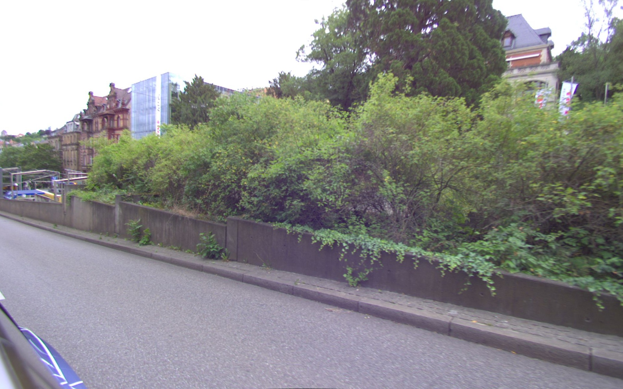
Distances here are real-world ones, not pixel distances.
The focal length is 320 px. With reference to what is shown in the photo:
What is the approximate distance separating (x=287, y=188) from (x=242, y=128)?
2.10 meters

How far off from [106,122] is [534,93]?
76.2 metres

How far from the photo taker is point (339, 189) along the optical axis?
547 centimetres

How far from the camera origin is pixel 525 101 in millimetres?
4989

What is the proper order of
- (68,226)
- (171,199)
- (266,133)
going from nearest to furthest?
(266,133) < (171,199) < (68,226)

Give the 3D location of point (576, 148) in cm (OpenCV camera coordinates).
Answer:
(351, -56, 422)

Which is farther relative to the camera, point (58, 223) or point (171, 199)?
point (58, 223)

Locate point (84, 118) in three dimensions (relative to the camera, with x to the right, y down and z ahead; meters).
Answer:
(-51.89, -17.10, 75.57)

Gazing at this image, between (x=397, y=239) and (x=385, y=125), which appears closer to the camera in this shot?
(x=397, y=239)

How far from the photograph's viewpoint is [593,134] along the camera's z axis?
4165 mm

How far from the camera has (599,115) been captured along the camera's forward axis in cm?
421

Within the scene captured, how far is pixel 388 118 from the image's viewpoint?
589 cm

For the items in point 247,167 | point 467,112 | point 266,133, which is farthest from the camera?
point 266,133

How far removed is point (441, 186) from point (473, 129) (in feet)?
3.45

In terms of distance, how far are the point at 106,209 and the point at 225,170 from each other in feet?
21.1

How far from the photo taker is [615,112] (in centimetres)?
408

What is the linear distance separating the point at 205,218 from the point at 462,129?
5.58 meters

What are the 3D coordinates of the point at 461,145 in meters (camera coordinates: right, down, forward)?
(2.28, -0.69, 4.78)

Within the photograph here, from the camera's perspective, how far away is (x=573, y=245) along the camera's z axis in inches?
148

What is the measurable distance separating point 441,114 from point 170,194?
25.3 ft

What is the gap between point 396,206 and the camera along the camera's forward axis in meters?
6.29

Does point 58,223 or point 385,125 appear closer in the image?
point 385,125

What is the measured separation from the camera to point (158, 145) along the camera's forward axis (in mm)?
10515
